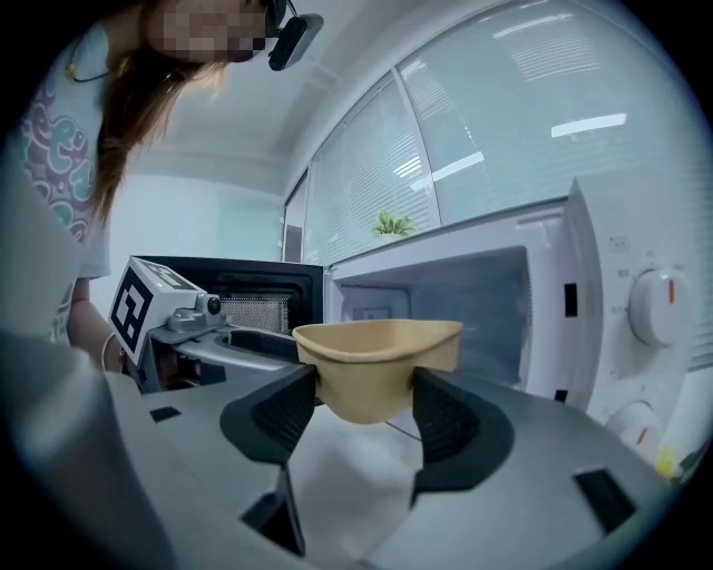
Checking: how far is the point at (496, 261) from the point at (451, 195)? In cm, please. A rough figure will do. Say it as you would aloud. thirty-eight centimetres
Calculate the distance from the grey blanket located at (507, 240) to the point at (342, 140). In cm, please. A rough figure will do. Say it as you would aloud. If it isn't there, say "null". null
